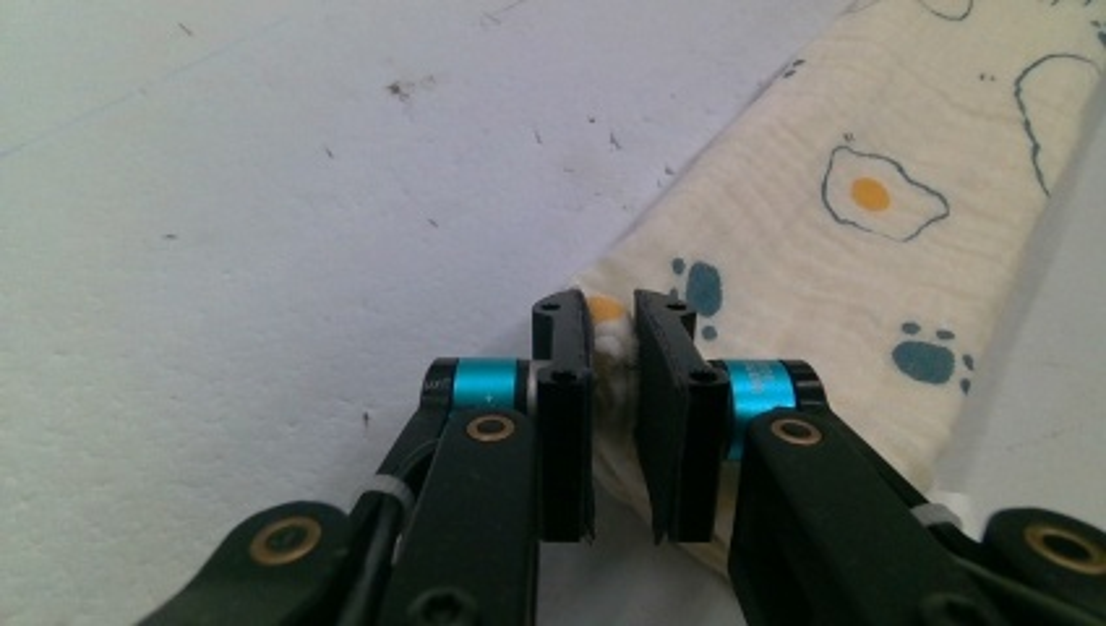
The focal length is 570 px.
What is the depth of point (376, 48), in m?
0.16
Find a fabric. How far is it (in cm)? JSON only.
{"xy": [838, 228], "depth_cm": 13.5}
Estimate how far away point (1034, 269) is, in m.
0.15
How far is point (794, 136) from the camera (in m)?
0.15
